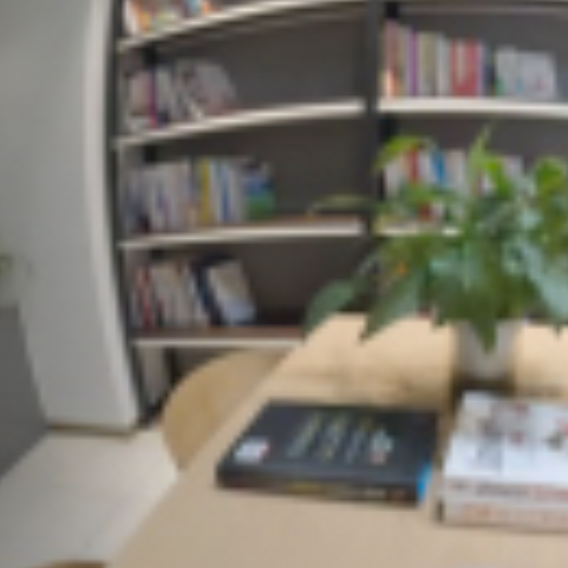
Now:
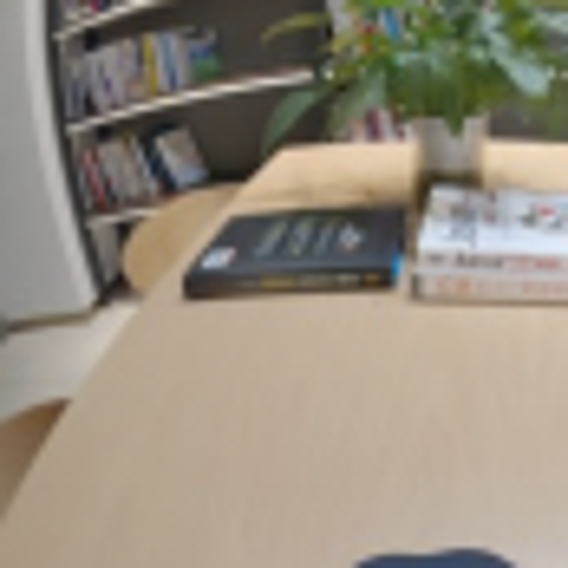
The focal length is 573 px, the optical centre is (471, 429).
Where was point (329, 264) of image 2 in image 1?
[358, 475]
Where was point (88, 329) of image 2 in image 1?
[127, 449]
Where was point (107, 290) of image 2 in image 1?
[150, 412]
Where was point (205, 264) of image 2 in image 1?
[239, 455]
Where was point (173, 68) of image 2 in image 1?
[227, 200]
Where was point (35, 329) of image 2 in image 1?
[76, 435]
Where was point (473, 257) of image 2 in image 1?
[496, 486]
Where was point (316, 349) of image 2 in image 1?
[339, 565]
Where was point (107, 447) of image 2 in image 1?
out of view
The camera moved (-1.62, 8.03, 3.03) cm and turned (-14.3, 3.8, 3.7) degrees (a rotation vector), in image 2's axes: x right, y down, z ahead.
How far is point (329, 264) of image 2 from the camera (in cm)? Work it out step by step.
In image 1: (358, 475)
Lens distortion: too large to triangulate
Estimated depth ≈ 57.9 cm
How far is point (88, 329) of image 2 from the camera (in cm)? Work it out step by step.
In image 1: (127, 449)
Lens distortion: too large to triangulate
Estimated depth ≈ 201.7 cm
